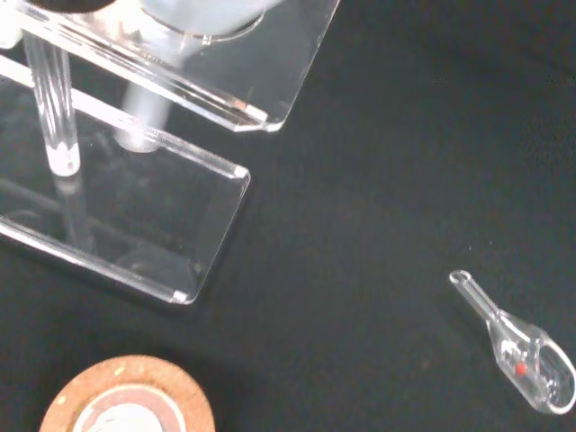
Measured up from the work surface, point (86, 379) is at 27 mm.
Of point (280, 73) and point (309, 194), point (309, 194) is lower.
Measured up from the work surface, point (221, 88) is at 175 mm.
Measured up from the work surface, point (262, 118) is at 176 mm.
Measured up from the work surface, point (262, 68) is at 176 mm.
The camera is 309 mm above the work surface.
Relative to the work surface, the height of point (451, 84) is 0 mm.
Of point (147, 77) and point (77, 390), point (77, 390) is lower.
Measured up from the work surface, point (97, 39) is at 172 mm.
